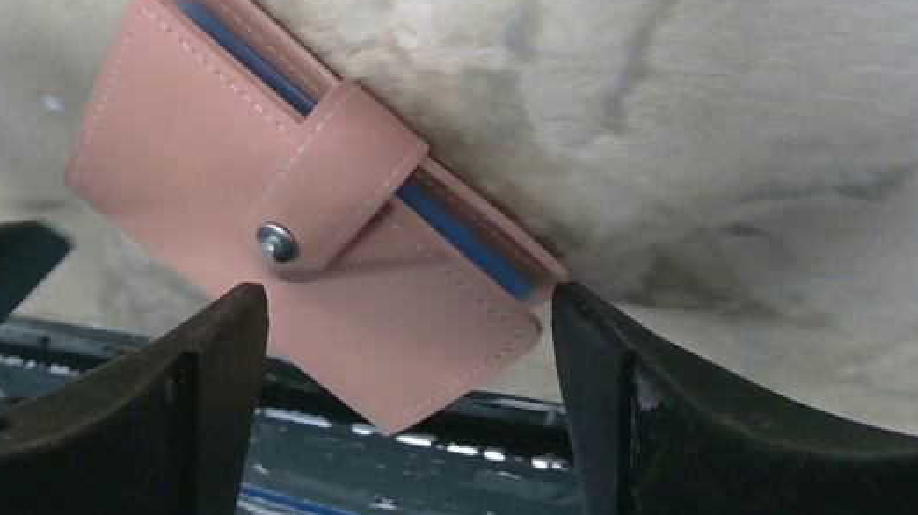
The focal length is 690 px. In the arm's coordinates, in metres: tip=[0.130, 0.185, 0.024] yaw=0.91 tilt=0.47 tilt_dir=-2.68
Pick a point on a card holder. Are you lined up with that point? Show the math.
Card holder: pixel (194, 157)
Where the gripper would land: (409, 297)
Gap right in the image ≈ -0.049 m
Gap up in the image ≈ 0.025 m
Image right, in the arm's axes = (cos(yaw), sin(yaw)) = (cos(0.91), sin(0.91)) = (0.614, 0.790)
Image up, in the arm's axes = (-sin(yaw), cos(yaw)) = (-0.790, 0.614)
Move = gap right * image right + gap up * image up = -0.049 * (0.614, 0.790) + 0.025 * (-0.790, 0.614) = (-0.050, -0.023) m
Target = tip + move = (0.130, 0.185) + (-0.050, -0.023) = (0.080, 0.162) m
Length of the move = sqrt((-0.050)^2 + (-0.023)^2) = 0.055 m
Lined up (within 0.02 m)? 0.055 >= 0.02, so no
